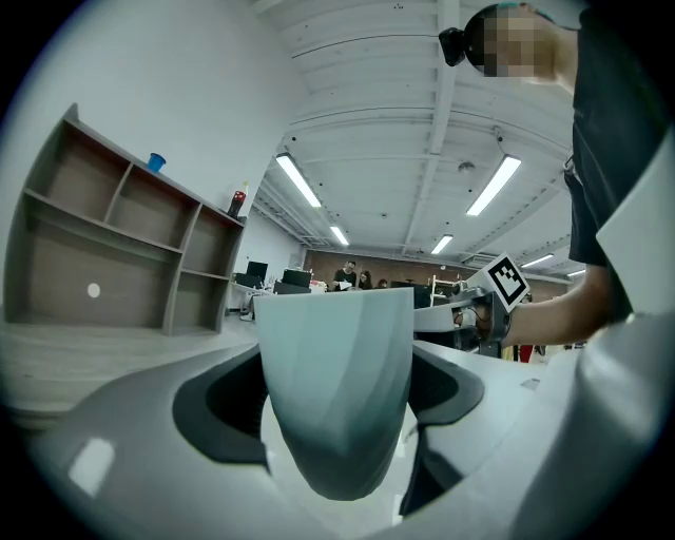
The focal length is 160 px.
How much distance separates the camera from the cup @ (338, 391)? I need it in cm.
=> 8 centimeters
Between the cup @ (338, 391) and the surface at (303, 224), how far is it? I need it in cm.
=> 443 centimeters
how far is the surface at (357, 149) from the surface at (382, 274) in real life
I need it in cm.
=> 373 centimeters
Along the viewing direction, how far away is the surface at (382, 274)? I need it in cm.
=> 489 centimeters
Based on this photo, what's the distance between the surface at (271, 383) and the surface at (425, 151)? I need it in cm.
=> 246 centimeters
